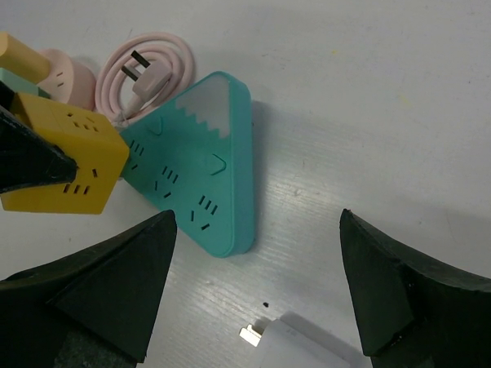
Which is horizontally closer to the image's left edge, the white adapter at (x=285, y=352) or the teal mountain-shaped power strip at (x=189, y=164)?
The teal mountain-shaped power strip.

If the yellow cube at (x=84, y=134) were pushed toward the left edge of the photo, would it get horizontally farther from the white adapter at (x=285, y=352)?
Yes.

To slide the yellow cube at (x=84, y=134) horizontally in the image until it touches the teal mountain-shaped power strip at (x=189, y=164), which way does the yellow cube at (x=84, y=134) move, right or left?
Right.

